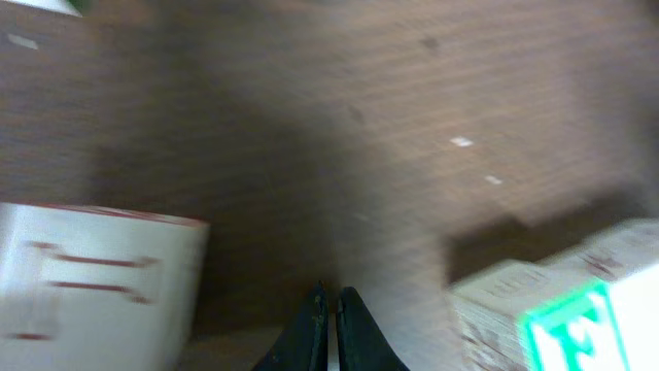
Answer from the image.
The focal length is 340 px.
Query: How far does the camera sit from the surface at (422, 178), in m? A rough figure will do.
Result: 0.11m
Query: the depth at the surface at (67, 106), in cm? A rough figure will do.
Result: 9cm
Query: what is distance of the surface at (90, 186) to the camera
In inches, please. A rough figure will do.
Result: 3in
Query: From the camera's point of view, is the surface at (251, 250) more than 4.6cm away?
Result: Yes
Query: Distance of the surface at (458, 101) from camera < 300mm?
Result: Yes
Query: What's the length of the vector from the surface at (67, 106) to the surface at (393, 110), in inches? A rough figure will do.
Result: 4in
